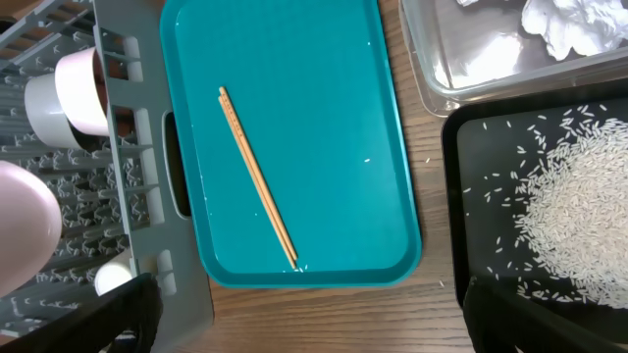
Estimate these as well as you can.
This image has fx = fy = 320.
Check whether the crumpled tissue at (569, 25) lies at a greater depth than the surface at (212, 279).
no
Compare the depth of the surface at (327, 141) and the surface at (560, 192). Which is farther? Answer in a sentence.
Of the surface at (327, 141) and the surface at (560, 192), the more distant from the viewpoint is the surface at (327, 141).
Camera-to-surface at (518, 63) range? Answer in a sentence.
The range from the camera to the surface at (518, 63) is 26.4cm.
